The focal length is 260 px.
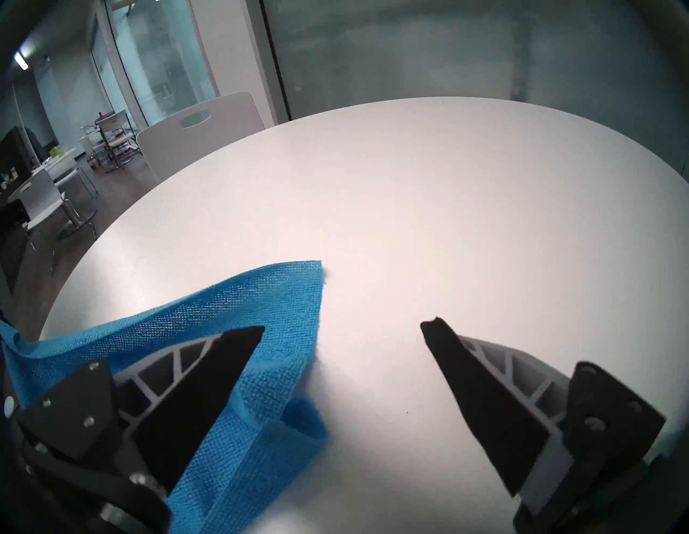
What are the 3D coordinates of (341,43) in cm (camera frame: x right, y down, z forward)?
(0.3, -71.4, 77.6)

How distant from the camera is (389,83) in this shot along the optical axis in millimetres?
773

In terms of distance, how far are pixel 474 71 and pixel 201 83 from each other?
1.650m

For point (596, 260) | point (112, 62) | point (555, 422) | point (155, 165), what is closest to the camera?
point (555, 422)

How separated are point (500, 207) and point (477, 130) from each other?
0.723 ft

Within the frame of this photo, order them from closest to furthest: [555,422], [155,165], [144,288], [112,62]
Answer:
[555,422]
[144,288]
[155,165]
[112,62]

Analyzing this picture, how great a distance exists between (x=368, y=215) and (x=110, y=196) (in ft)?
12.795

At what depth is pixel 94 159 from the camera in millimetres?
3952

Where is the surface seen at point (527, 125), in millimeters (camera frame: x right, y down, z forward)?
(307, -224, 381)

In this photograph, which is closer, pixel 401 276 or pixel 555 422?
pixel 555 422

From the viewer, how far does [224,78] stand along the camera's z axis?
1.173 m

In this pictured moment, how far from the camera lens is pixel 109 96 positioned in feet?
11.620

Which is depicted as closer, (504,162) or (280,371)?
(280,371)

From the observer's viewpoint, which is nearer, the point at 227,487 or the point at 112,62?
the point at 227,487

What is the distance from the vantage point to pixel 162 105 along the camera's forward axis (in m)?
2.269

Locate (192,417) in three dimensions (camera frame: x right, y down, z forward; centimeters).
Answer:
(-4.2, 4.5, 6.7)

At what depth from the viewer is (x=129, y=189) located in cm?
280.2

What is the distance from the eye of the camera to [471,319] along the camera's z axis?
15.8cm

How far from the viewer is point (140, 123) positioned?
3.047 m

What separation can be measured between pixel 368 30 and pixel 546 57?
50.9 centimetres

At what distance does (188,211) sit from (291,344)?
272mm

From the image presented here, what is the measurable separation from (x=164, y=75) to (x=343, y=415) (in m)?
2.759

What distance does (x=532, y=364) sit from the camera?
2.75 inches
